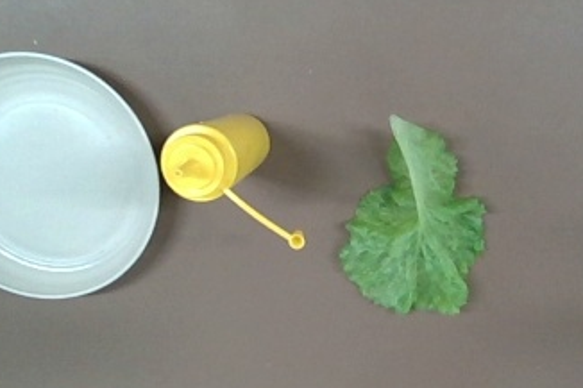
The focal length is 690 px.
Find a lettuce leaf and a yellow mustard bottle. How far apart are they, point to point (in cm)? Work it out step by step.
Lettuce leaf: pixel (415, 222), depth ≈ 55.5 cm
Yellow mustard bottle: pixel (213, 158), depth ≈ 41.3 cm
Offset across the image ≈ 13.3 cm
Depth offset = 55.5 − 41.3 = 14.2 cm
Distance = √(offset across the image² + depth offset²) = √(13.3² + 14.2²) = 19.5 cm
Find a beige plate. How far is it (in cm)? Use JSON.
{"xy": [34, 172], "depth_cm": 56.5}
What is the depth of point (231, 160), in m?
0.426
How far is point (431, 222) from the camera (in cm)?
55.2
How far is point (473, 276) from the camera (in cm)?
58.6
